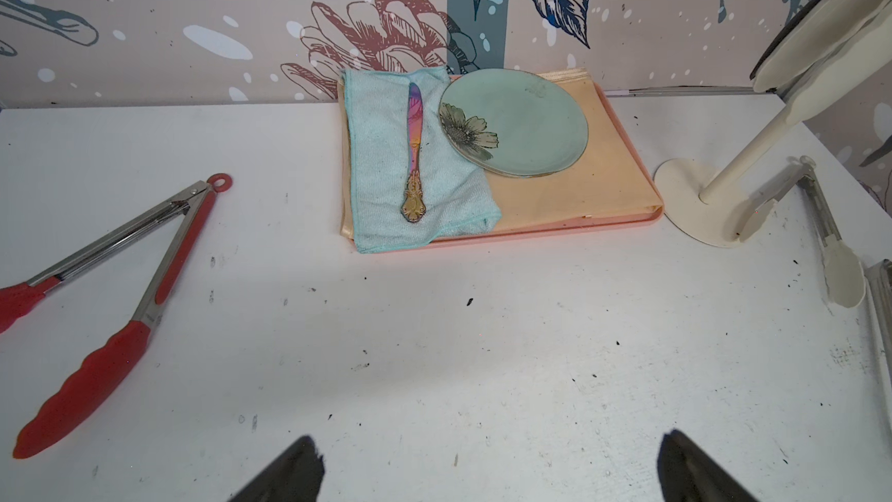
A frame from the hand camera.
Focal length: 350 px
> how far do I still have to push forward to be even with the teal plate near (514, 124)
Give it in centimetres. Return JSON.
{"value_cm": 43.1}
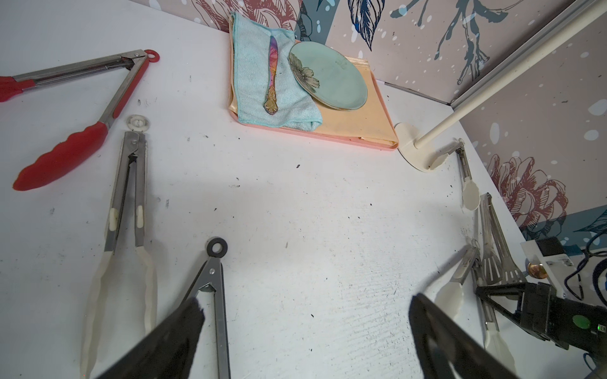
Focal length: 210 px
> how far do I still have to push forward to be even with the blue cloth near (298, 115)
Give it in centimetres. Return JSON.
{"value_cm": 31.5}
